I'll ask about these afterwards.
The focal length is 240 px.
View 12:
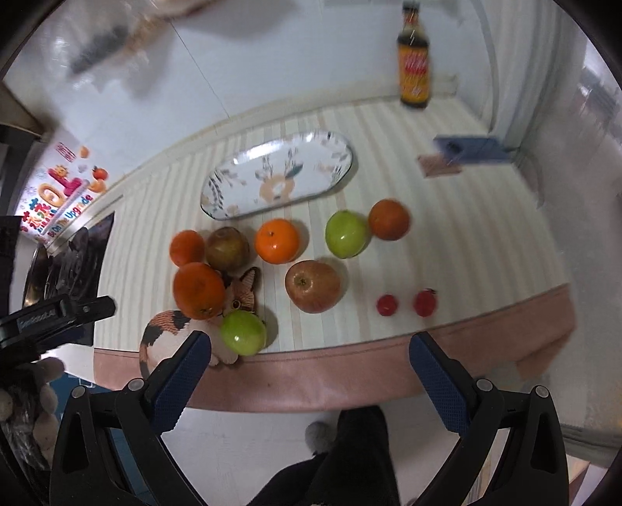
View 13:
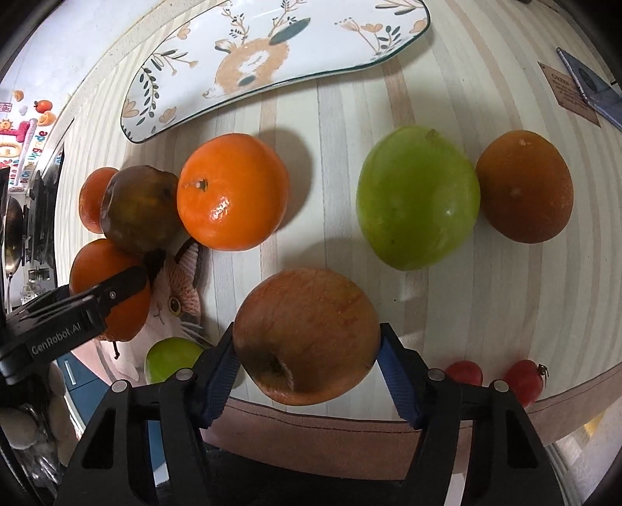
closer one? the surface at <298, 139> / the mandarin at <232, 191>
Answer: mandarin at <232, 191>
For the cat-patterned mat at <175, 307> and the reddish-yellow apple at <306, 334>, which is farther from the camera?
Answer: cat-patterned mat
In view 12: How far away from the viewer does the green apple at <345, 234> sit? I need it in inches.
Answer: 10.8
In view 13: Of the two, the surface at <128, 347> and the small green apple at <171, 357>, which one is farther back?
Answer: surface at <128, 347>
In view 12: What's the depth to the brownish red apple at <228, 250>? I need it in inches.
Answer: 12.0
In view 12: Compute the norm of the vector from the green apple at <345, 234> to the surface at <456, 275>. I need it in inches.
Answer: 6.1
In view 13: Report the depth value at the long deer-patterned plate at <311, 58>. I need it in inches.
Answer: 4.5
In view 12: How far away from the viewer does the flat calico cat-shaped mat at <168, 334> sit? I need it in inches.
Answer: 13.2
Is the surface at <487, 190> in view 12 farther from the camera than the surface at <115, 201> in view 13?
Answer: Yes.
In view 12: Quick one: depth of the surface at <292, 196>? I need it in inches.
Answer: 14.2
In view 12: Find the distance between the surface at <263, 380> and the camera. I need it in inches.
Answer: 10.9
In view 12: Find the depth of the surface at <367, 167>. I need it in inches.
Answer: 14.1
